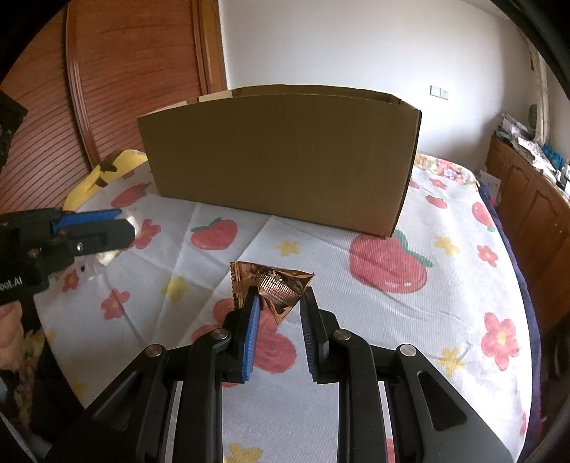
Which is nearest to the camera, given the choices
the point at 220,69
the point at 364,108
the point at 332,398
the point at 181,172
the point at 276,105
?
the point at 332,398

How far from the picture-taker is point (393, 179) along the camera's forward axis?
15.6 centimetres

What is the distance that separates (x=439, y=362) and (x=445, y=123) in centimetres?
200.1

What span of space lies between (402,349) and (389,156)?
0.136m

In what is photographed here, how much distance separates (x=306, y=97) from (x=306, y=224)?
120 millimetres

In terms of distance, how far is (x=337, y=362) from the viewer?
69 millimetres

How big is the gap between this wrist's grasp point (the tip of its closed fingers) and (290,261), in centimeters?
5.5

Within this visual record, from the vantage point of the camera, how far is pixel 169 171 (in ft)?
0.802

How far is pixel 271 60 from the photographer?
4.943 ft

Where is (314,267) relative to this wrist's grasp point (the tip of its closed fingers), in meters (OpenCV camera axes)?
(0.028, -0.012, 0.046)

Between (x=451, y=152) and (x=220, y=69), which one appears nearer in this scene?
(x=451, y=152)

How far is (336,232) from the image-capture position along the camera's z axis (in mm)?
206

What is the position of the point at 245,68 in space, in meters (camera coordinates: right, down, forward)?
(-0.325, -1.610, 1.635)

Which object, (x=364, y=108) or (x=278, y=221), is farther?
(x=278, y=221)

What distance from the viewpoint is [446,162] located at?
883mm

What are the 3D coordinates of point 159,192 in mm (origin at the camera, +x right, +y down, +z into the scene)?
(-175, -65, 282)

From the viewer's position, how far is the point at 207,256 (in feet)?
0.627

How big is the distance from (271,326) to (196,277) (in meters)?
0.077

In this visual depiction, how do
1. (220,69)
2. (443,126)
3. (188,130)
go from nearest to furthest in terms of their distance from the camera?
(188,130) → (443,126) → (220,69)

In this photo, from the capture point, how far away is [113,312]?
141 mm

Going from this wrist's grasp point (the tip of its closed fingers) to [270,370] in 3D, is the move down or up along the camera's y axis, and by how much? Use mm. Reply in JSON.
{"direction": "down", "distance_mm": 44}

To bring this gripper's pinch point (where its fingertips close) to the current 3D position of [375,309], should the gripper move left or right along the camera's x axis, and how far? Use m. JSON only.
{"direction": "right", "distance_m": 0.068}

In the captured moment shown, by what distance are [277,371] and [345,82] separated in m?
1.975

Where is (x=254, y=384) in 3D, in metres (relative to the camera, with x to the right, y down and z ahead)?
(-0.014, 0.087, 0.108)

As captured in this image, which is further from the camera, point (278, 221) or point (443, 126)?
point (443, 126)

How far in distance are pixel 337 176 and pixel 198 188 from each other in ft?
0.530

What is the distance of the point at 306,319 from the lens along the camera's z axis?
0.311 feet
